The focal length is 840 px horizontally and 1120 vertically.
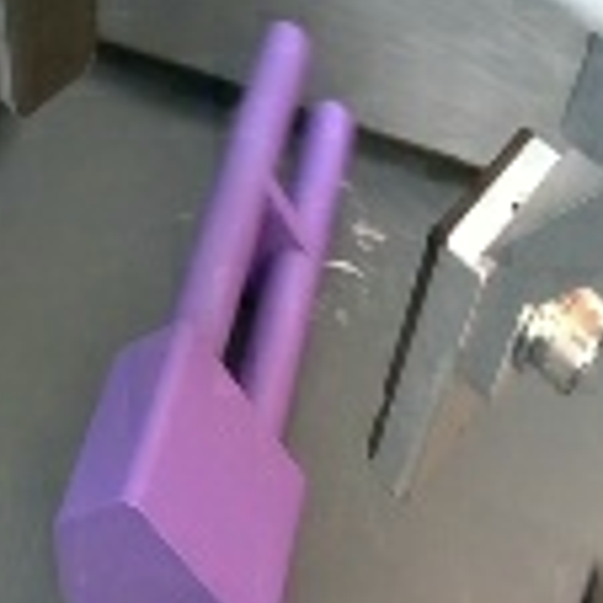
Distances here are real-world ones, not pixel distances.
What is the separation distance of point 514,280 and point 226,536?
0.10 m

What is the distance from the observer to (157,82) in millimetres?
319

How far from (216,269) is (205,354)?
2.7cm

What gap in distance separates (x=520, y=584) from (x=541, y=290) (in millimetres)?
146

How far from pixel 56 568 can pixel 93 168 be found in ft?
0.39

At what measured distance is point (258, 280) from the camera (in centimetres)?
25.8

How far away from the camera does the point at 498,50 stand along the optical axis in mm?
303

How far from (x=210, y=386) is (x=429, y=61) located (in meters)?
0.14

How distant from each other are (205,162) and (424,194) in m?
0.08

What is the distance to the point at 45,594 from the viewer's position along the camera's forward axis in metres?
0.22

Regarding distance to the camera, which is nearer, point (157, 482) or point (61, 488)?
point (157, 482)

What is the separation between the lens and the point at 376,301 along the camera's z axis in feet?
0.93

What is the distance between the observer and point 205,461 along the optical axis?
193mm

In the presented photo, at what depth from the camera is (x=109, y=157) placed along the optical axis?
0.30 m

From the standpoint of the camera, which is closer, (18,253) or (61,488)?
(61,488)

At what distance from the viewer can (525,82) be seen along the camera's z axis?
30.3cm

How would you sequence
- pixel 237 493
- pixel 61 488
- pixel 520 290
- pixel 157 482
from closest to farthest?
pixel 520 290
pixel 157 482
pixel 237 493
pixel 61 488

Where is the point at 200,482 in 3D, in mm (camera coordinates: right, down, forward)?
(-23, 31, 189)

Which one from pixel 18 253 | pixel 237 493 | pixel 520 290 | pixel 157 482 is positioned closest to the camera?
pixel 520 290

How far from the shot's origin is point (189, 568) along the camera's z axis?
182 mm

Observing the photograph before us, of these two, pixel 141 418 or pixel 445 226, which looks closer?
pixel 445 226

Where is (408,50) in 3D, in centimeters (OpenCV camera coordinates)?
(3.5, -6.4, 30.5)

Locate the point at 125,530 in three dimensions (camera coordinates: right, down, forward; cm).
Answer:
(-3.8, 3.8, 17.9)
